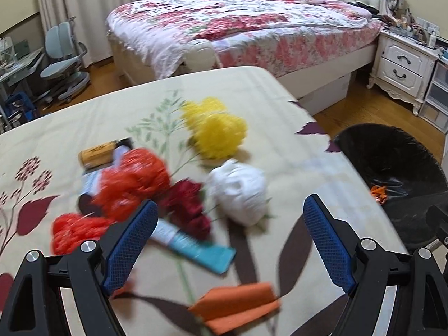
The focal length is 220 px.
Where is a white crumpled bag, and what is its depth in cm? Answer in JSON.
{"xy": [240, 190], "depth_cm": 16.8}
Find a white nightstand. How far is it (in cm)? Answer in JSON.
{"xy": [403, 66], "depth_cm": 124.6}
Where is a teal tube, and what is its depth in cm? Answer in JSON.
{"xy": [198, 248], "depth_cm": 15.9}
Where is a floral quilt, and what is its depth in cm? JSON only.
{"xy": [245, 23], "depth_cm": 73.9}
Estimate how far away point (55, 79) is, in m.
1.96
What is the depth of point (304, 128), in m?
0.28
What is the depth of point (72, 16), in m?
1.79
